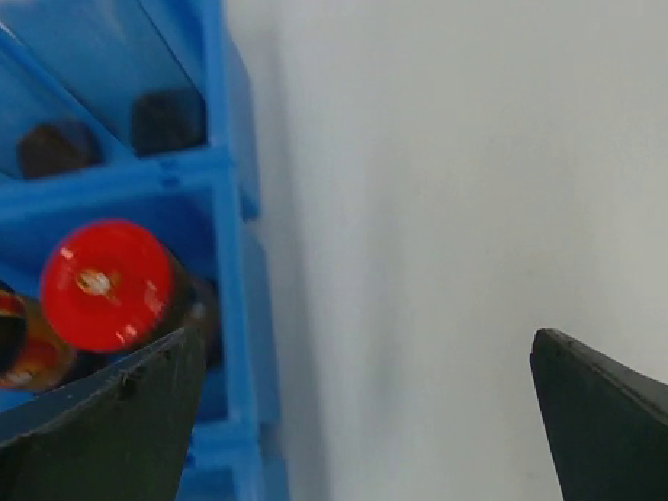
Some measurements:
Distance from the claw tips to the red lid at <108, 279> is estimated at 17.6 centimeters.
